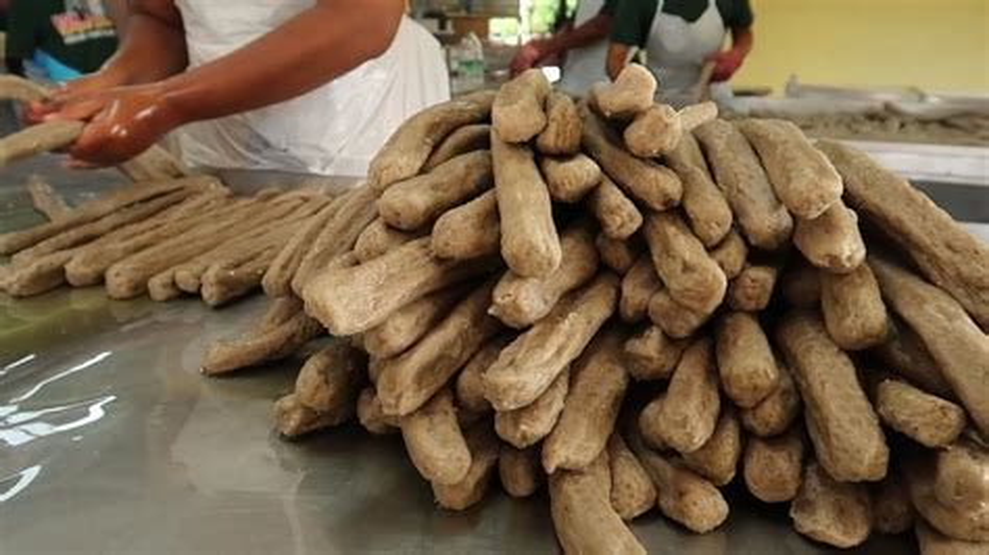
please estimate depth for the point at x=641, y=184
I'd say 95 centimeters.
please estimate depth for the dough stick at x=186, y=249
I'd say 136 centimeters.
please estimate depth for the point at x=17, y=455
I'd say 103 centimeters.
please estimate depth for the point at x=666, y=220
I'd say 94 centimeters.
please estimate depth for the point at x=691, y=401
I'd say 91 centimeters.
